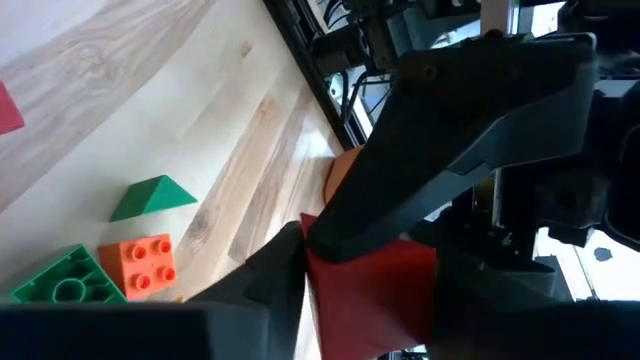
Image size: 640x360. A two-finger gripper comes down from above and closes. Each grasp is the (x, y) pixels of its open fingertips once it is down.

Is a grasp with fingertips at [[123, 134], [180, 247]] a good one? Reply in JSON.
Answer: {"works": false, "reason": "blocked"}

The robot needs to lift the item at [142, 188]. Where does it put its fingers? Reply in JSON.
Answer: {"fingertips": [[136, 164], [152, 230]]}

